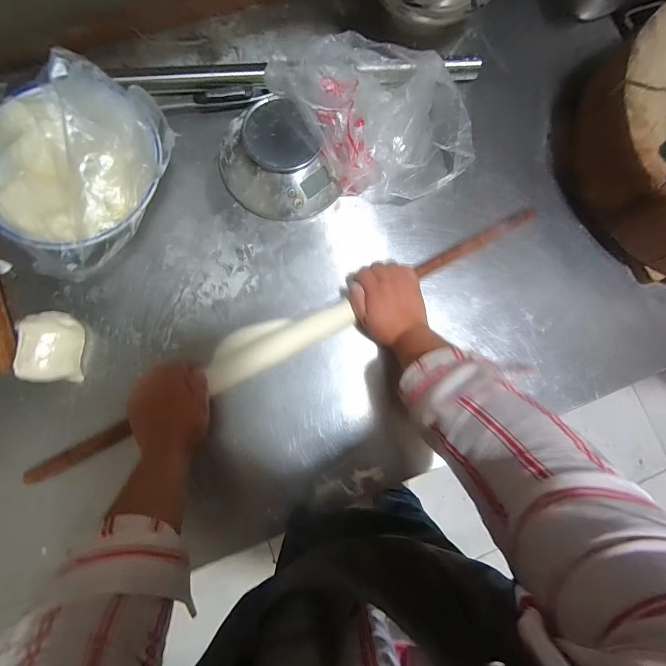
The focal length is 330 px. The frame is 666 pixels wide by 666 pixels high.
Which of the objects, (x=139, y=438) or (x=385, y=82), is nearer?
(x=139, y=438)

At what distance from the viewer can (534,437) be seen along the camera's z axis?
0.255 m

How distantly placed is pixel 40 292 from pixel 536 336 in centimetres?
73.5

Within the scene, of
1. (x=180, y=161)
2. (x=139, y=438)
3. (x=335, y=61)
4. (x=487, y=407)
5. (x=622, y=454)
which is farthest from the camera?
(x=622, y=454)

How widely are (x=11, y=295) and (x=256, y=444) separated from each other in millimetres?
402

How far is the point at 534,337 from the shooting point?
500mm

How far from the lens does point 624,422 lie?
4.196 feet

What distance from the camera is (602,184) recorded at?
0.478 meters

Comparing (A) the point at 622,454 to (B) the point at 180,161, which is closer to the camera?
(B) the point at 180,161

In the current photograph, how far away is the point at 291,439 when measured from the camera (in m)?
0.462

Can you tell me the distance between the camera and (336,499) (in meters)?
0.447

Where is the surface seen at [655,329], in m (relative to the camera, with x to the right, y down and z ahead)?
(0.502, -0.006, 0.520)

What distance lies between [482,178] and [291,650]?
0.609m

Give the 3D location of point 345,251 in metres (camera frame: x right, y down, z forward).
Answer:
(0.019, -0.121, 0.496)

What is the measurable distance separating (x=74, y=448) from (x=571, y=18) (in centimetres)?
99.7

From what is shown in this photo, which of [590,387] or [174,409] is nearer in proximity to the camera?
[174,409]

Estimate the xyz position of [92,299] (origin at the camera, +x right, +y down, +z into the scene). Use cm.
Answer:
(-34.2, -4.7, 47.4)

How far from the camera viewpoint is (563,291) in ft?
1.663

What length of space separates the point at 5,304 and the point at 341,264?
1.535ft

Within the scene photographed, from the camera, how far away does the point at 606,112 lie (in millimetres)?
457

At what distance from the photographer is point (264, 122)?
0.464 m

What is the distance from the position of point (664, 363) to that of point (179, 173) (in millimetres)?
797

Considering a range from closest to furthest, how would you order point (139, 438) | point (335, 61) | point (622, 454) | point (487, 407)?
point (487, 407) → point (139, 438) → point (335, 61) → point (622, 454)
